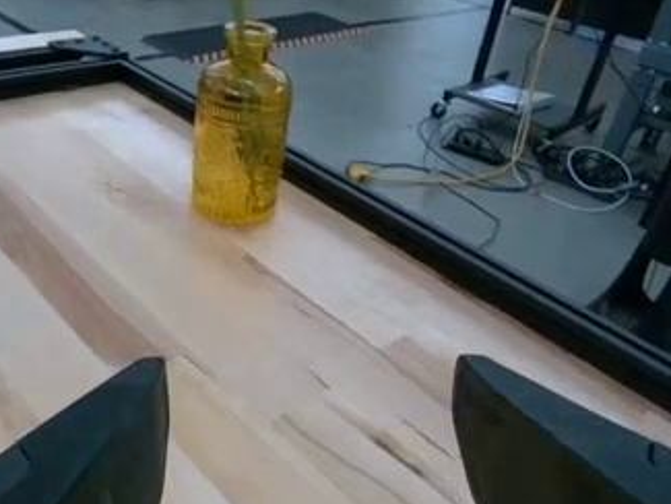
point column 257, row 339 depth value: 36.9 centimeters.
the yellow vase distance from lens: 44.4 centimeters.
